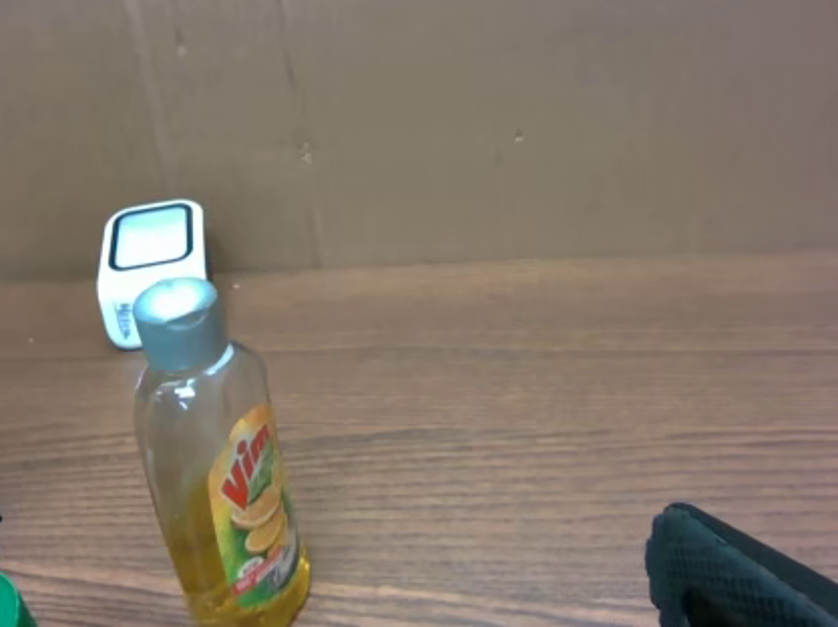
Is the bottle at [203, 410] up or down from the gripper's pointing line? down
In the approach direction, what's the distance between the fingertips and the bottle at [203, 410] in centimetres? 12.8 centimeters
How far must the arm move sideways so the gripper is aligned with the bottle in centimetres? left: 5.0 centimeters
